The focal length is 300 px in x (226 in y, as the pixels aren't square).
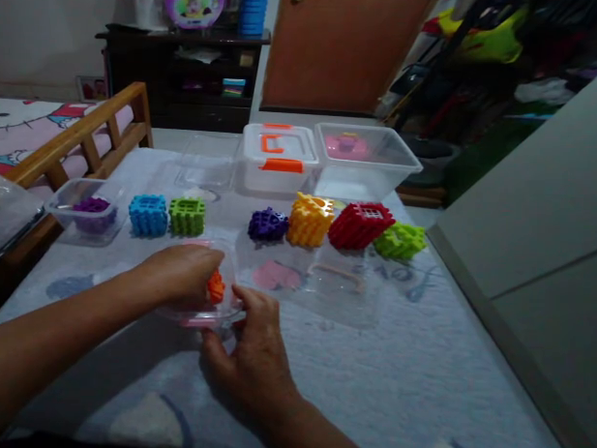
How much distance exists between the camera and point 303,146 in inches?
23.98

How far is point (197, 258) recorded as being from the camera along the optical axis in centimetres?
30.3

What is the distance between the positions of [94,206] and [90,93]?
2282mm

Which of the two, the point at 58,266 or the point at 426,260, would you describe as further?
the point at 426,260

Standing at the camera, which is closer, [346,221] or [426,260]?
[346,221]

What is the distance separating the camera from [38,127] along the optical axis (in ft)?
2.447

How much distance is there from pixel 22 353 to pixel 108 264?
0.254m

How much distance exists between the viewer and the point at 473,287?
4.080 ft

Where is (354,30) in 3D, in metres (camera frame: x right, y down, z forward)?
(0.379, -1.661, 1.950)

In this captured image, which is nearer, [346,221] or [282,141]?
[346,221]

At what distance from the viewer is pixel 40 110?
0.809 meters

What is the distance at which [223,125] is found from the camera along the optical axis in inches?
69.74

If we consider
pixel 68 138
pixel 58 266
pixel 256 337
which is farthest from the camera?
pixel 68 138

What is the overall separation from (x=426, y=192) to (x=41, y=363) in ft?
5.639

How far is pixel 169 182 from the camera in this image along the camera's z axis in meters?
0.576

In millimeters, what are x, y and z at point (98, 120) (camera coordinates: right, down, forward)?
(-487, -344, 619)

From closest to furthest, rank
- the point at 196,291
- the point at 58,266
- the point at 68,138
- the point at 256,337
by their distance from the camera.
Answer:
the point at 196,291 → the point at 256,337 → the point at 58,266 → the point at 68,138

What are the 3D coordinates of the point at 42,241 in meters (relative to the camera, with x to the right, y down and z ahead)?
(-0.504, 0.060, 0.501)

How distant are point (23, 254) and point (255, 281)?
45.2 cm

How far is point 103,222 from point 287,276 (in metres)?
0.292

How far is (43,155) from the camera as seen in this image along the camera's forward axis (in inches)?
17.20

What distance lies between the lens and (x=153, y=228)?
44.7cm

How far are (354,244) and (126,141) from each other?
0.793m
